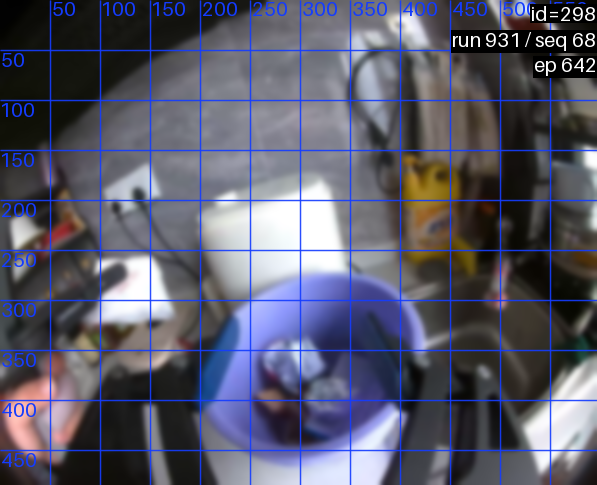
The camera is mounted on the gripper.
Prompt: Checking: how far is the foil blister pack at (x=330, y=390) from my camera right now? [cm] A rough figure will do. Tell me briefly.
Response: Around 20 centimetres.

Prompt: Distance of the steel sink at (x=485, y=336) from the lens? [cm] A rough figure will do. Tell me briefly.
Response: Around 38 centimetres.

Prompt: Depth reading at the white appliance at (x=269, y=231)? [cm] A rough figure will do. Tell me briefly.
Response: About 26 centimetres from the camera.

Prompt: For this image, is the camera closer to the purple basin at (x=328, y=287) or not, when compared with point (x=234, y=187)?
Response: Yes

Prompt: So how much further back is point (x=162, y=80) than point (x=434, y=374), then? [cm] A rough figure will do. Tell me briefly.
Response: It's 27 centimetres farther away.

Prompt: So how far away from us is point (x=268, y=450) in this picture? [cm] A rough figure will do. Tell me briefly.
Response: 10 centimetres, roughly.

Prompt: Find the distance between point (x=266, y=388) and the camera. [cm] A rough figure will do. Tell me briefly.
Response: Its depth is about 24 centimetres.

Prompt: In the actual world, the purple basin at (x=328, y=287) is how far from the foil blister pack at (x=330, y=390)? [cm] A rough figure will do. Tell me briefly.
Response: Roughly 11 centimetres.

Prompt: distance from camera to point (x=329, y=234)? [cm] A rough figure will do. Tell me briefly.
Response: Maybe 29 centimetres.

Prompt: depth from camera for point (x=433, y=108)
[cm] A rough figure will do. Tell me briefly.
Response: Point (x=433, y=108) sits about 33 centimetres away.

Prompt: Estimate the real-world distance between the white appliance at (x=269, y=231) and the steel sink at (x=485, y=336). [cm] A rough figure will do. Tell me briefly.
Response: About 53 centimetres apart.

